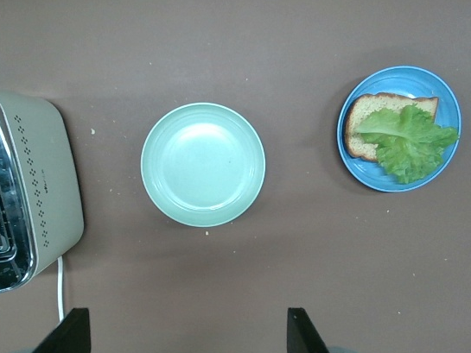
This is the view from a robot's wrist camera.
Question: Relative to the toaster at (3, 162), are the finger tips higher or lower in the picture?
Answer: lower

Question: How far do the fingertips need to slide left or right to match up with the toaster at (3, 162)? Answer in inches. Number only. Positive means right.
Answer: -8.8

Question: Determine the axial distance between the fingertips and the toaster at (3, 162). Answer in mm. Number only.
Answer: 216

